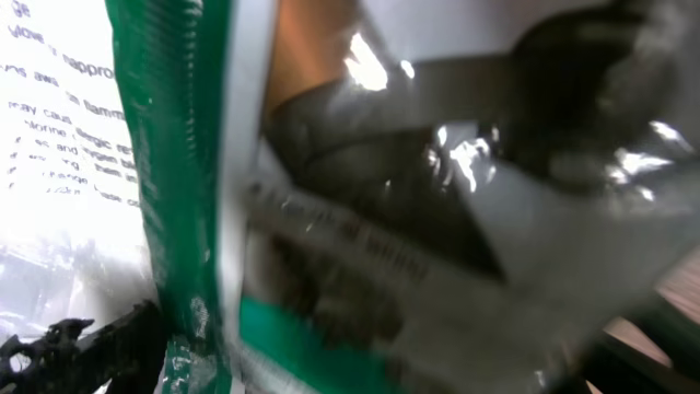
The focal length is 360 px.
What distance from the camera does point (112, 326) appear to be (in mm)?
78

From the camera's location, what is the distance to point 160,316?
3.66 inches

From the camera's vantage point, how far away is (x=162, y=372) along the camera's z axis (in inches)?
3.71

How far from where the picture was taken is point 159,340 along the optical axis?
0.299 feet

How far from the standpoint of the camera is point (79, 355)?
68 millimetres

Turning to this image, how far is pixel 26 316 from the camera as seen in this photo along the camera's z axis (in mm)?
103
